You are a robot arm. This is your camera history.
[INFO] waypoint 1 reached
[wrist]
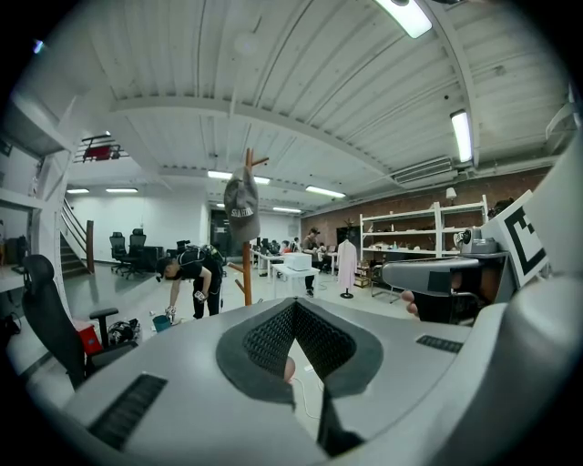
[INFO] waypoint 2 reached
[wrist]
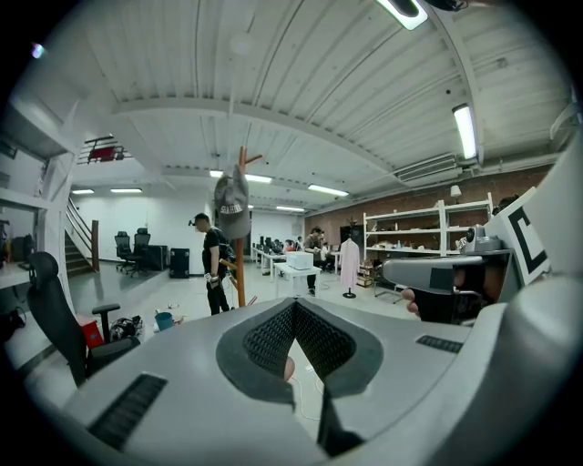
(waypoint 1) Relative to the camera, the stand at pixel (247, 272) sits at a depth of 0.56 m.
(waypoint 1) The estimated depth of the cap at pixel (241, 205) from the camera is 0.45 m.
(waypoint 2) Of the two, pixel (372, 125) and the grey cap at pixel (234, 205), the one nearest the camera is the grey cap at pixel (234, 205).
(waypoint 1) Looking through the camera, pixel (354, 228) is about 4.20 m away.
